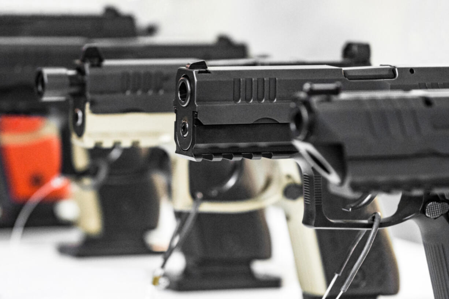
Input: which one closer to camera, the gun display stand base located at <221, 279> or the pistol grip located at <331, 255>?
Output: The pistol grip.
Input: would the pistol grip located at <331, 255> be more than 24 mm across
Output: Yes.
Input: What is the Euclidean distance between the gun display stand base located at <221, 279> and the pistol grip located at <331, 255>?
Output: 0.162 m.
